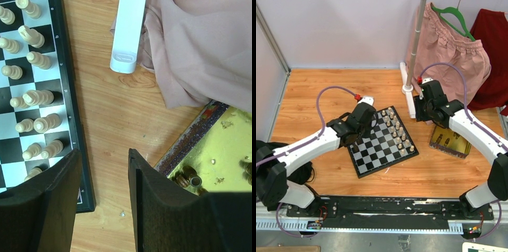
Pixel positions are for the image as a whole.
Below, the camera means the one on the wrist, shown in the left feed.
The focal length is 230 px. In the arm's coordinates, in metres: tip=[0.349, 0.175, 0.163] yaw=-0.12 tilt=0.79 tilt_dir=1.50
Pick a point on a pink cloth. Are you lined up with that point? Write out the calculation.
Pink cloth: pixel (250, 52)
Spot straight below the gripper: (114, 131)
Offset right in the image ≈ 0.107 m
Offset up in the image ≈ 0.072 m
Image right, in the arm's axes = (cos(yaw), sin(yaw)) = (cos(-0.12), sin(-0.12)) = (0.993, -0.120)
Image up, in the arm's axes = (-sin(yaw), cos(yaw)) = (0.120, 0.993)
Move = offset right × image right + offset up × image up = 0.107 × (0.993, -0.120) + 0.072 × (0.120, 0.993) = (0.115, 0.059) m
Goal = tip + move = (0.349, 0.175) + (0.115, 0.059) = (0.464, 0.234) m
Length of the move = √(0.115² + 0.059²) = 0.129 m
Lined up (within 0.02 m)? 0.129 ≥ 0.02, so no
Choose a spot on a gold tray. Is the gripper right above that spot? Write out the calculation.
Gold tray: pixel (234, 142)
Spot straight below the gripper: (114, 131)
Offset right in the image ≈ 0.152 m
Offset up in the image ≈ -0.013 m
Image right, in the arm's axes = (cos(yaw), sin(yaw)) = (cos(-0.12), sin(-0.12)) = (0.993, -0.120)
Image up, in the arm's axes = (-sin(yaw), cos(yaw)) = (0.120, 0.993)
Move = offset right × image right + offset up × image up = 0.152 × (0.993, -0.120) + (-0.013) × (0.120, 0.993) = (0.149, -0.031) m
Goal = tip + move = (0.349, 0.175) + (0.149, -0.031) = (0.498, 0.144) m
Length of the move = √(0.149² + (-0.031)²) = 0.152 m
Lined up (within 0.02 m)? 0.152 ≥ 0.02, so no
